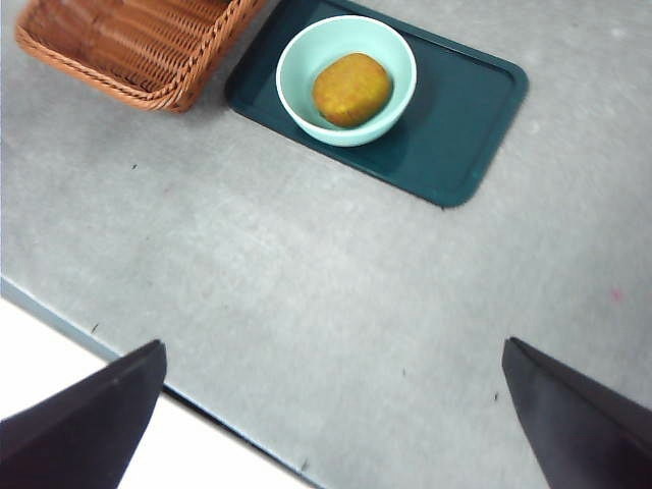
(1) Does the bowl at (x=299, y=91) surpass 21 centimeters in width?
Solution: no
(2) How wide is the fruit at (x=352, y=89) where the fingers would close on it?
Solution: 6.9 centimeters
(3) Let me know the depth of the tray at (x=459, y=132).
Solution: 43.2 centimeters
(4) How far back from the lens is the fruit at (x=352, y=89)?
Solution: 40.4 centimeters
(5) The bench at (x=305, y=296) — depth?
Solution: 40.4 centimeters
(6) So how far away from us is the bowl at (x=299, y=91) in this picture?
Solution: 42.3 centimeters
